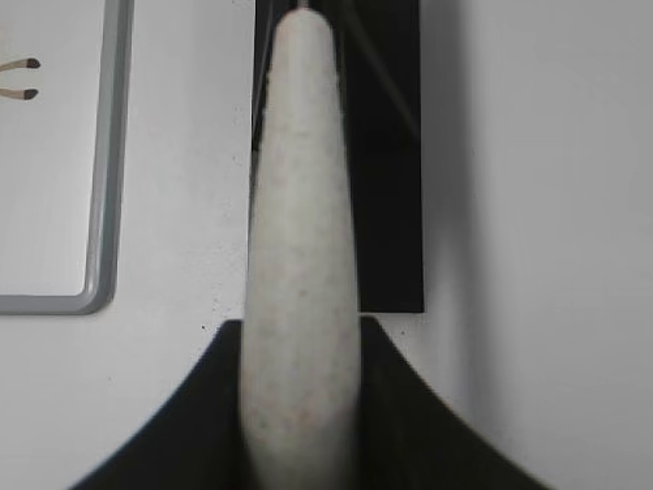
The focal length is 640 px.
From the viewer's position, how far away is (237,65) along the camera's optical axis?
306mm

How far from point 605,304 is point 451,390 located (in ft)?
0.24

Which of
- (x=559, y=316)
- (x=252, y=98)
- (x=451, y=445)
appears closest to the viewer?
(x=451, y=445)

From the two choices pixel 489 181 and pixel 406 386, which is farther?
pixel 489 181

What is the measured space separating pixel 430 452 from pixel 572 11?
0.896 feet

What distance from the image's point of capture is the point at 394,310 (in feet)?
0.92

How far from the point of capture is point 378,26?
29.8 cm

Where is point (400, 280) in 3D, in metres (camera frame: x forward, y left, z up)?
(0.280, -0.032, -0.016)

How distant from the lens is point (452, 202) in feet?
0.94

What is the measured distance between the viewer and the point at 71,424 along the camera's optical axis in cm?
28.5

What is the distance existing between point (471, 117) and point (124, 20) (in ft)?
0.57

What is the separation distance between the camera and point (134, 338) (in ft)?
0.95

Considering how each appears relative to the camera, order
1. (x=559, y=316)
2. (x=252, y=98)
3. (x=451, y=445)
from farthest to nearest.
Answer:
(x=252, y=98)
(x=559, y=316)
(x=451, y=445)

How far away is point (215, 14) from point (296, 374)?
0.26m

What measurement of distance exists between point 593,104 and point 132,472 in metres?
0.27

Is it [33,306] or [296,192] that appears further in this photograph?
[33,306]

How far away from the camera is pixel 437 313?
0.28 metres

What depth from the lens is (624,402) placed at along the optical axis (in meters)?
0.27

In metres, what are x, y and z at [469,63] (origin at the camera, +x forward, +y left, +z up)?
(0.296, -0.066, 0.083)

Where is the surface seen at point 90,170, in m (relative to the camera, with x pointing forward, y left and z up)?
(0.298, 0.111, 0.035)

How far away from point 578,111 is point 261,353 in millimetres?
243

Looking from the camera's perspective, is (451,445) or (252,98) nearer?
(451,445)

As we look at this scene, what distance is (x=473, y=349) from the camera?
27.6 centimetres
